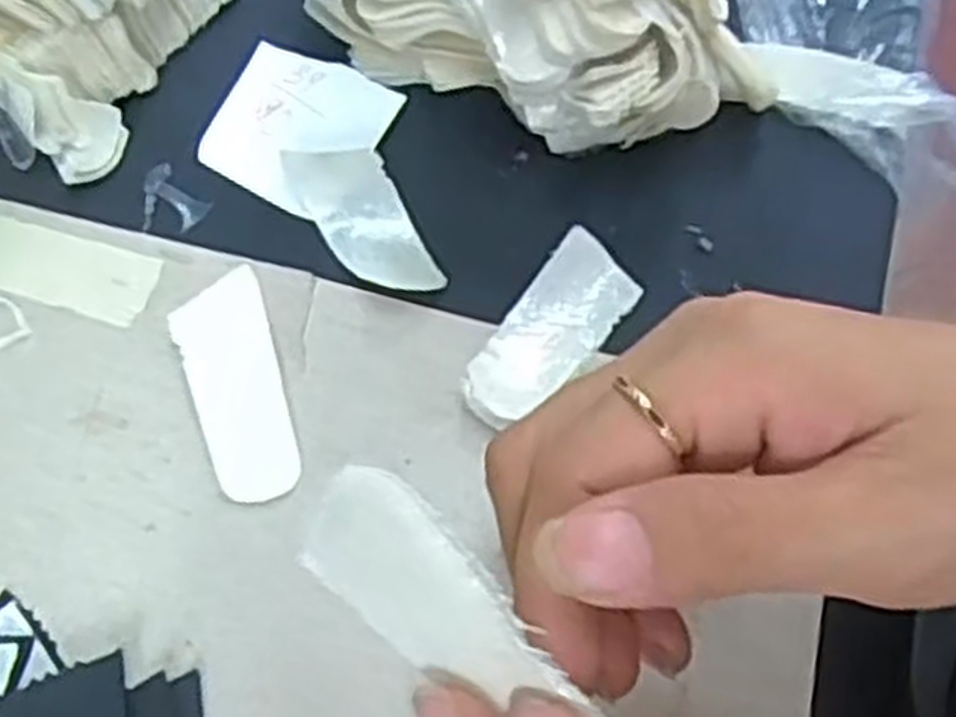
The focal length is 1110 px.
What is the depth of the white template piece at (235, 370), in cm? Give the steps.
Edges: (209, 285), (270, 502)
True size ≈ 6.6 cm
Apparent size = sqrt((270 - 209)^2 + (502 - 285)^2) = 225 px
Distance from the camera = focal length * true size / apparent size = 1110 * 6.6 / 225 = 32.6 cm
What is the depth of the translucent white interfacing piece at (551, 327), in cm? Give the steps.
Edges: (612, 256), (481, 420)
True size ≈ 6.2 cm
Apparent size = sqrt((612 - 481)^2 + (420 - 256)^2) = 210 px
Distance from the camera = focal length * true size / apparent size = 1110 * 6.2 / 210 = 32.8 cm
